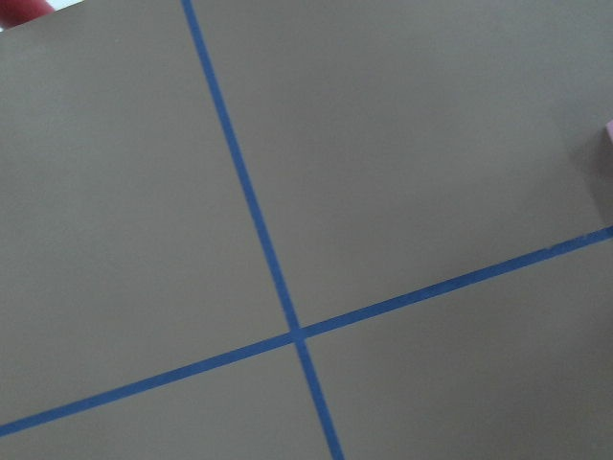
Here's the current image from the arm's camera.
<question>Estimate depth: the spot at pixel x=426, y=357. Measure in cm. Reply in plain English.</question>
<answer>I'd estimate 38.3 centimetres.</answer>
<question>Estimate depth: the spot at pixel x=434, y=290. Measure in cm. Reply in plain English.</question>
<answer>I'd estimate 39.1 centimetres.</answer>
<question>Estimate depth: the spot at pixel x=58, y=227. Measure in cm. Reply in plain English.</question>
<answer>I'd estimate 43.0 centimetres.</answer>
